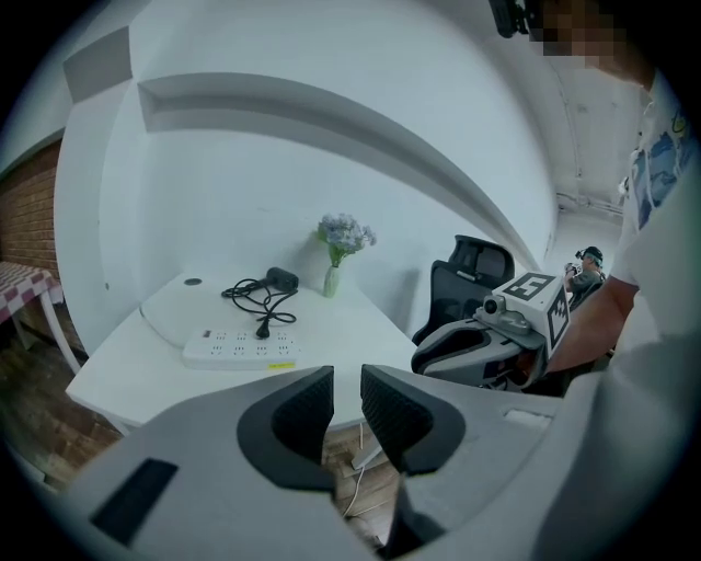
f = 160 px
[request] How far do you reckon the surface at column 375, row 286 is from the strip located at column 239, row 348?
[reply] 29.5 inches
[request] Which object has the greater depth, the strip located at column 239, row 348 or the surface at column 349, row 281?
[reply] the surface at column 349, row 281
[request] Which lies at a shorter distance from the camera: the surface at column 359, row 243 or the surface at column 329, row 285?
[reply] the surface at column 359, row 243
[request] i need the depth for the surface at column 347, row 155
[reply] 24.9 inches
[request] I'm trying to figure out how much farther back the surface at column 375, row 286 is than the surface at column 266, row 293. Any idea?
[reply] 14.1 inches
[request] What is the depth value of the surface at column 467, row 322?
[reply] 7.5 inches
